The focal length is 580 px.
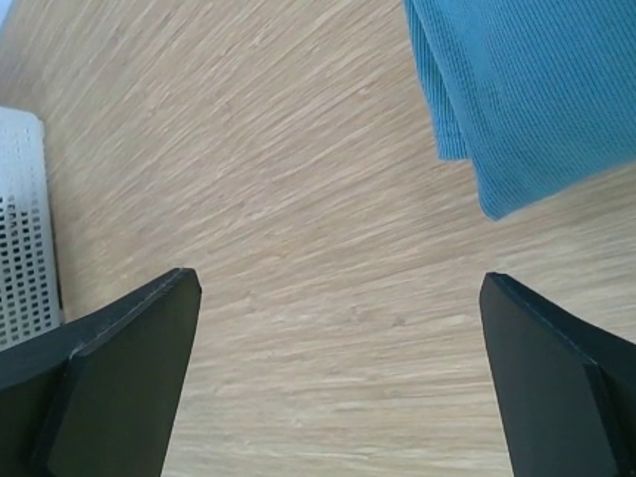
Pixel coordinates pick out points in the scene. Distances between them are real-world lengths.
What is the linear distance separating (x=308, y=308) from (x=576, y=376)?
0.29 m

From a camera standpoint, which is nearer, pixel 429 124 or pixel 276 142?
pixel 429 124

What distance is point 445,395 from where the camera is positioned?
11.96 inches

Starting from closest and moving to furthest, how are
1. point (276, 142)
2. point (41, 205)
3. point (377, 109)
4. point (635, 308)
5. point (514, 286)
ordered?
1. point (514, 286)
2. point (635, 308)
3. point (377, 109)
4. point (276, 142)
5. point (41, 205)

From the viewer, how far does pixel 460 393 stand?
29.6 cm

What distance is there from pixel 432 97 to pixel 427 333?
0.13 meters

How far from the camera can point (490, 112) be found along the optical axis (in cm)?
20.5

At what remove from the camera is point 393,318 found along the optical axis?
320mm

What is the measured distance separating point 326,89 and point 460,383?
0.18 metres

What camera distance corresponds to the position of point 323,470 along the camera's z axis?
0.40 m

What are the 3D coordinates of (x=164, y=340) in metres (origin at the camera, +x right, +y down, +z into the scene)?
(-0.032, 0.021, 0.123)

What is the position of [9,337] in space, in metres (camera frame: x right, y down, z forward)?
(-0.358, 0.115, 0.691)

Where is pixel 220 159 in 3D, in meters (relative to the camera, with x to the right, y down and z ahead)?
(-0.070, -0.057, 0.419)

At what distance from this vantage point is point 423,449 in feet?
1.06

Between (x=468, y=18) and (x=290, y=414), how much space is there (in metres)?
0.30

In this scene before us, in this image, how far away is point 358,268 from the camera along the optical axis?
0.33 meters

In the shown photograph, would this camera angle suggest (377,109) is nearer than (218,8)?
Yes

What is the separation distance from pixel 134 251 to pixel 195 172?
14.8 centimetres

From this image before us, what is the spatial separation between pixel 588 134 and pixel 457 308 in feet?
0.40

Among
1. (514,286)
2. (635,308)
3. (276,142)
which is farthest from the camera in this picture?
(276,142)

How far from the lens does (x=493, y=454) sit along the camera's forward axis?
0.943 feet

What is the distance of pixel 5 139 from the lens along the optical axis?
2.100 ft

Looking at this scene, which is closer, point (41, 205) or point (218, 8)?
point (218, 8)
